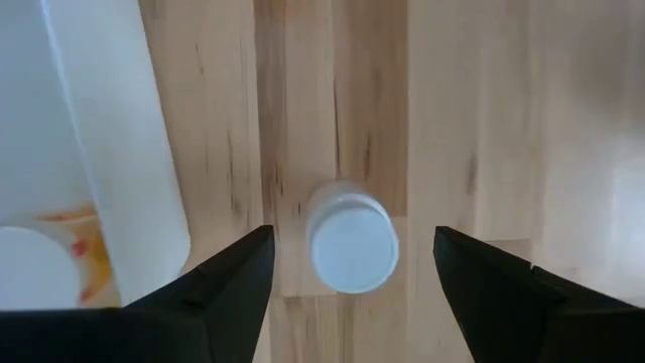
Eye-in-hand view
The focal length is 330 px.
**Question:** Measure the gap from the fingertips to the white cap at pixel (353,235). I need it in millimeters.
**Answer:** 16 millimeters.

